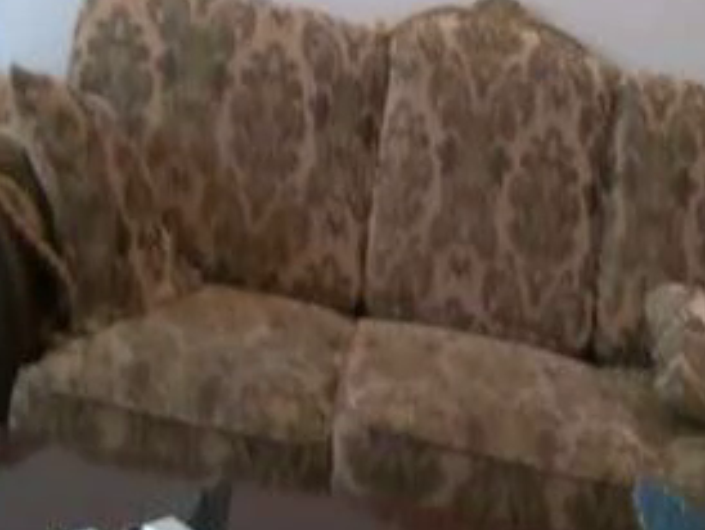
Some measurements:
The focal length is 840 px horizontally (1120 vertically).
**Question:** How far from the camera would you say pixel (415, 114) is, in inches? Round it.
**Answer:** 71in

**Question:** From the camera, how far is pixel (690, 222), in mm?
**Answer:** 1750mm

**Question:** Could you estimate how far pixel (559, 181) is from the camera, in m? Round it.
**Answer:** 1.78m

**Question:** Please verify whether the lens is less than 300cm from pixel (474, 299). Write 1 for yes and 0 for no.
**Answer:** 1

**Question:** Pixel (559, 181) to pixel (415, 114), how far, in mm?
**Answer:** 329mm

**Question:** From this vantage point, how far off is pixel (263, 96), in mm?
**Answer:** 1811mm

